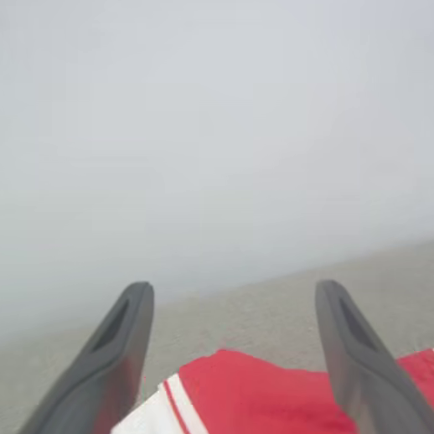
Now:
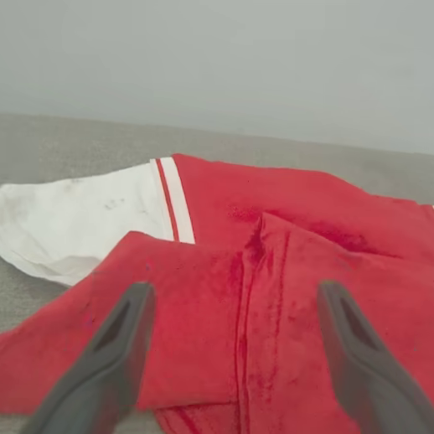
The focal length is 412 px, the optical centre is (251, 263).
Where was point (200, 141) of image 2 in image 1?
[210, 316]
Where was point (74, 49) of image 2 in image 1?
[73, 256]
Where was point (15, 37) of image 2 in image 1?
[17, 263]
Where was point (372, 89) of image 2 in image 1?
[360, 193]
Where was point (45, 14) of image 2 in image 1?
[40, 236]
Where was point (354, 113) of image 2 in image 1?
[350, 219]
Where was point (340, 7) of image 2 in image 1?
[306, 138]
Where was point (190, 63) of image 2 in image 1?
[182, 231]
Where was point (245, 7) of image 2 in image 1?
[219, 169]
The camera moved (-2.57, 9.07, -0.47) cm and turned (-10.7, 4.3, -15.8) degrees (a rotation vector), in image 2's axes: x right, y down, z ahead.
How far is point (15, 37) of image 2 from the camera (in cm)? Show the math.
Same point in image 1: (17, 263)
Lens distortion: too large to triangulate
Estimated depth: about 46.6 cm
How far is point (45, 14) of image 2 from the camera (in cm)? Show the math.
Same point in image 1: (40, 236)
Lens distortion: too large to triangulate
Estimated depth: about 46.1 cm
